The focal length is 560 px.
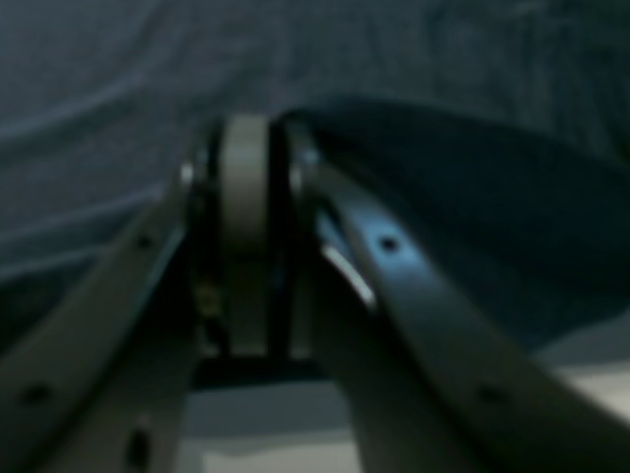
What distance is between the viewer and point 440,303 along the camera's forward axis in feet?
0.232

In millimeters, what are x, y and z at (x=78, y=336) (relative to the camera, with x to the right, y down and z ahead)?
(-28, 12, 64)

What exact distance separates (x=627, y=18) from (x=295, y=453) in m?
0.228

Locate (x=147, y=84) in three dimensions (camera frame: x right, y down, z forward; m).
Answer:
(-0.074, -0.067, 0.237)

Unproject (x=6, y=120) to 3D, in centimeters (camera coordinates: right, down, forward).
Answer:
(-13.5, -5.1, 23.0)

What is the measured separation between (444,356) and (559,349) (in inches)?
5.35

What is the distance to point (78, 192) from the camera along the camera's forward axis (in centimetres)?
21.5

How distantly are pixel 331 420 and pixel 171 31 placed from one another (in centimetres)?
18.4

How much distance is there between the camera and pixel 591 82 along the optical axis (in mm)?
236

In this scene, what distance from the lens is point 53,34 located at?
0.824 feet

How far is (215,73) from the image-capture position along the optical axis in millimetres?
240

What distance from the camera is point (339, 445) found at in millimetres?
177

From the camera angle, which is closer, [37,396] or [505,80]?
[37,396]

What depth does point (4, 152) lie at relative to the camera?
0.223m

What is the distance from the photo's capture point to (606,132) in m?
0.226

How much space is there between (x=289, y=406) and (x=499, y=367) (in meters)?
0.129

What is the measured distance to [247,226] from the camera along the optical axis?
0.096m

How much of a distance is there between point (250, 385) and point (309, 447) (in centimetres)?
2.7

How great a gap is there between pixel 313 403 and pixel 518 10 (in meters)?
0.194
